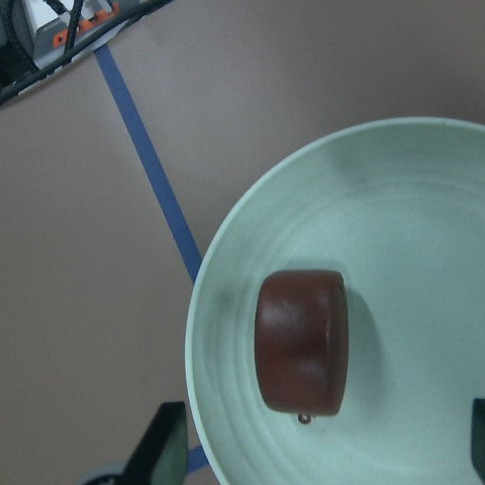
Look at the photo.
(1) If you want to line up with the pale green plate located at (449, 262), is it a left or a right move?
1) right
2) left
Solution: 1
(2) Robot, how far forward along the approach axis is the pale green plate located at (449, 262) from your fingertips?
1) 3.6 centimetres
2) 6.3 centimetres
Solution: 2
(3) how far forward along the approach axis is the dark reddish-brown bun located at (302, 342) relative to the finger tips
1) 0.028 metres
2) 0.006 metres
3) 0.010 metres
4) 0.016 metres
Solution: 1
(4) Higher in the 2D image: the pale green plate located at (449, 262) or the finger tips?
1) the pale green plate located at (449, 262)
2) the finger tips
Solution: 1
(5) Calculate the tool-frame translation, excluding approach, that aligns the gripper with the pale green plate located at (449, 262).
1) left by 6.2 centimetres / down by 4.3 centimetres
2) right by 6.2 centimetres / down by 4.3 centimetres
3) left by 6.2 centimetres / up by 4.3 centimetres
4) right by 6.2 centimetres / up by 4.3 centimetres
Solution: 4
